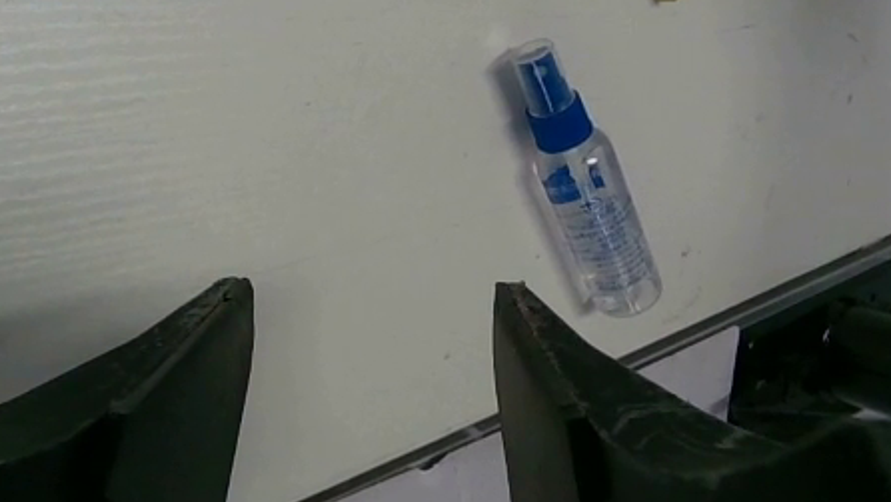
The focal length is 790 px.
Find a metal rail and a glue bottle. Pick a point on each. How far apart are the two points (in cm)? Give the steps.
Metal rail: pixel (774, 303), depth ~ 46.5 cm
Glue bottle: pixel (584, 193), depth ~ 31.6 cm
Gap across the image ~ 16.2 cm
Depth gap = 46.5 - 31.6 = 14.9 cm
Distance = sqrt(gap across the image**2 + depth gap**2) = sqrt(16.2**2 + 14.9**2) = 22.0 cm
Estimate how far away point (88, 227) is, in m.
0.23
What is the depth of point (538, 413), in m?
0.09
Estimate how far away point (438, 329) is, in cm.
31.6
